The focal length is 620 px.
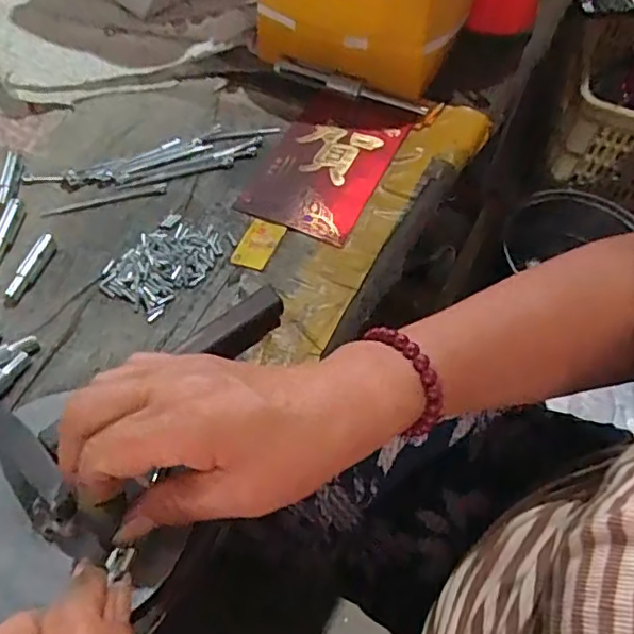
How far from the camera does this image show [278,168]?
18.91 inches

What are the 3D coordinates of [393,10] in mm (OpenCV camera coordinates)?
(57, -232, 470)

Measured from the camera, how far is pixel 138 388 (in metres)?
0.279

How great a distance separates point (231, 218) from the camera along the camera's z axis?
0.449 metres

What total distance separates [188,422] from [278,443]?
40 mm

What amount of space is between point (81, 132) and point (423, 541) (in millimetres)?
412

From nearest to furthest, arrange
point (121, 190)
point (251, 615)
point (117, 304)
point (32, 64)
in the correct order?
point (117, 304) → point (121, 190) → point (32, 64) → point (251, 615)

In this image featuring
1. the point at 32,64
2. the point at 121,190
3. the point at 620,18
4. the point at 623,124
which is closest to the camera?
the point at 121,190

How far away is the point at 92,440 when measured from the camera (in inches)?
10.51

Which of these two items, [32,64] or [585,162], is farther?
[585,162]

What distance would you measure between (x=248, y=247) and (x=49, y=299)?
0.439 ft

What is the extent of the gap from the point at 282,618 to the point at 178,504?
63.7cm

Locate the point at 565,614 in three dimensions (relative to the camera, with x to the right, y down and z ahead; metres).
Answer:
(0.114, 0.137, 0.286)

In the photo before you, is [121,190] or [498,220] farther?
[498,220]

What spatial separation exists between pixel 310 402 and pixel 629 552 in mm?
152

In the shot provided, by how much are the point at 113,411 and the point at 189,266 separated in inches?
6.36

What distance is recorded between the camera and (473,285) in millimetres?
1212

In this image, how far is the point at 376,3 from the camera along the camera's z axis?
467 millimetres

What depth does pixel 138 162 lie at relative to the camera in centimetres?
47.3

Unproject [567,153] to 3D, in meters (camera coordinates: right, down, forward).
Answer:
(0.503, -0.328, 1.248)

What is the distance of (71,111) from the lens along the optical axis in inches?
20.09

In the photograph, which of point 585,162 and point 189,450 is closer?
point 189,450

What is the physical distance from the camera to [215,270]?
1.373 ft
